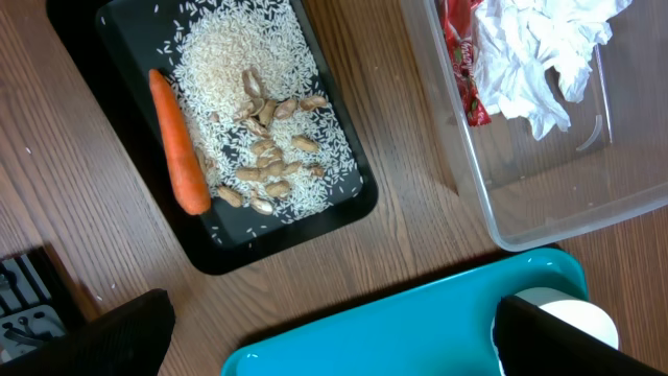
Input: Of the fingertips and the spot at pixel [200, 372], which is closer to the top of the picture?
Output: The fingertips
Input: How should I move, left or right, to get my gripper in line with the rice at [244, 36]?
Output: left
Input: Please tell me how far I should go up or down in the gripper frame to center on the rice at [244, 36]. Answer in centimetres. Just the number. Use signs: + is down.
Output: -6.3
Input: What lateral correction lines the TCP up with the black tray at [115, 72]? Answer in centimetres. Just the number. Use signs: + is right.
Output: -19.7
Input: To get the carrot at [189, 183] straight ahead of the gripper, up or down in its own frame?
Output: down
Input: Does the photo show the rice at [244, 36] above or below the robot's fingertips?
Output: Above
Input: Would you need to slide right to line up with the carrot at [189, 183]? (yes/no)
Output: No
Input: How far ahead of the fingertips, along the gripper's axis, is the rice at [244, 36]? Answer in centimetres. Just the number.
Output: 25.5
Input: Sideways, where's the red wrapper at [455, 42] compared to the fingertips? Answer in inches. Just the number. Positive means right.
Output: 3.8
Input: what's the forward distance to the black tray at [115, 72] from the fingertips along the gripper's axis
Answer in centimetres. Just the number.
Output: 24.4
